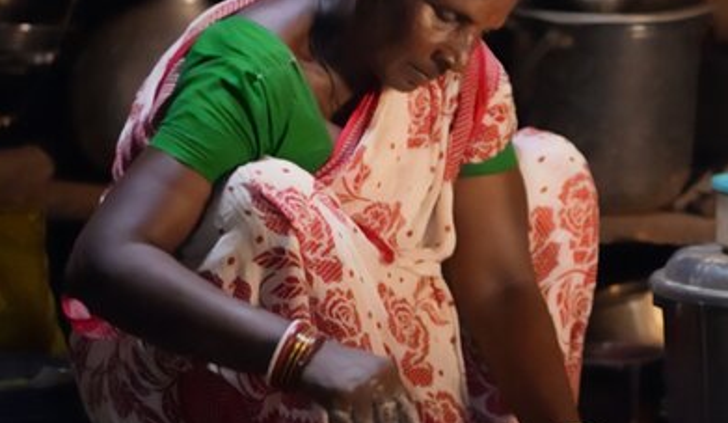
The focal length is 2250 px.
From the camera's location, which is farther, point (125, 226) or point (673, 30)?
point (673, 30)

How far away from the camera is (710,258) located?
4.03 metres

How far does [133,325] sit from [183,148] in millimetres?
296

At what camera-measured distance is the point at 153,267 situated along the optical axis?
3.34 metres

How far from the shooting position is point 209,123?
3499 millimetres

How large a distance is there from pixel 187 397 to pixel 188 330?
378 millimetres

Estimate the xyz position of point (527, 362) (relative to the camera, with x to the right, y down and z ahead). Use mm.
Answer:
(273, 252, 3759)

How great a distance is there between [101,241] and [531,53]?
170 cm

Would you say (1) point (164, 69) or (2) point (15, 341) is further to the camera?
(2) point (15, 341)

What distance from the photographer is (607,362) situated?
14.9 feet

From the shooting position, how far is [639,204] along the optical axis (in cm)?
497

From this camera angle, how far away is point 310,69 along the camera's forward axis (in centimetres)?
363

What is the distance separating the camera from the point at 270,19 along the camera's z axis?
362cm

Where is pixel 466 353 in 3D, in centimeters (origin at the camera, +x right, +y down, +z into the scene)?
(18, 24, 388)

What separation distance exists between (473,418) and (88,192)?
147 centimetres

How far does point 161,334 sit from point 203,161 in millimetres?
304

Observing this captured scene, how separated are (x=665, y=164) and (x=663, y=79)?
0.63 ft

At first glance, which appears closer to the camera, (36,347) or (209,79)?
(209,79)

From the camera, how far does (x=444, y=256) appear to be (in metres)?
3.81

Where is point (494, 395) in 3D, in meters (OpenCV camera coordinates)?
(0.22, 0.31, 3.83)

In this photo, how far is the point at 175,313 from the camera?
10.9ft
